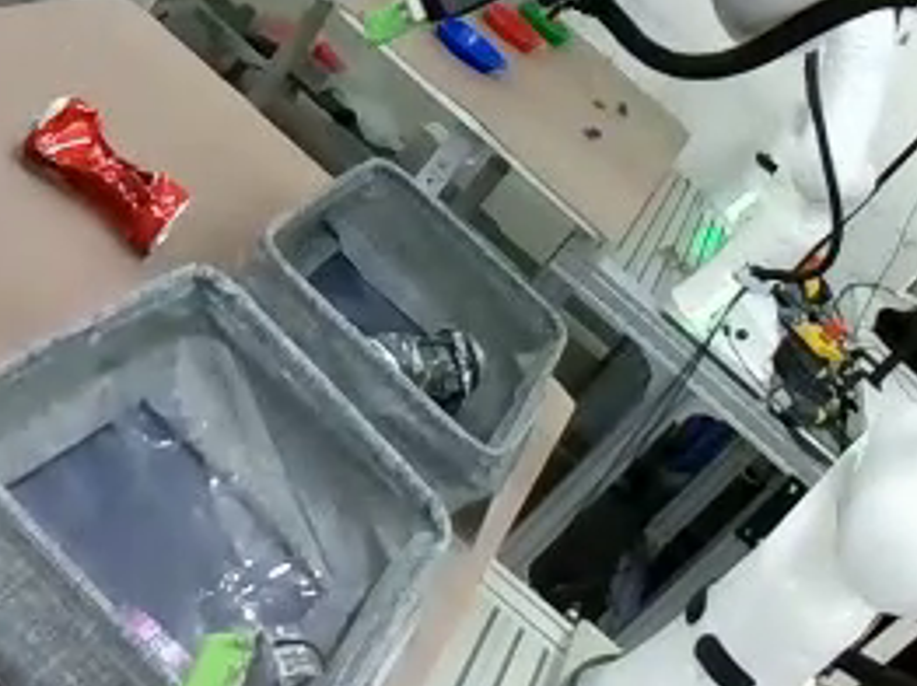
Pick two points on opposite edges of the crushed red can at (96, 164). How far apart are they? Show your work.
Physical size ≈ 11.8 cm
Opposite edges: (43, 120), (169, 225)
Size in pixels = √((169 - 43)² + (225 - 120)²) = 164 px
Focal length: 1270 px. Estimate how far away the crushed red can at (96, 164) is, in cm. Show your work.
Distance from the camera = focal length · physical size / size in pixels = 1270 · 11.8 / 164 = 91.4 cm
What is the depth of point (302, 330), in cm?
81.6
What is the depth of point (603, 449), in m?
2.20
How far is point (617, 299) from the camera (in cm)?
214.3
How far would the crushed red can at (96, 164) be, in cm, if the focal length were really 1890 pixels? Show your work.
Distance from the camera = focal length · physical size / size in pixels = 1890 · 11.8 / 164 = 136.0 cm
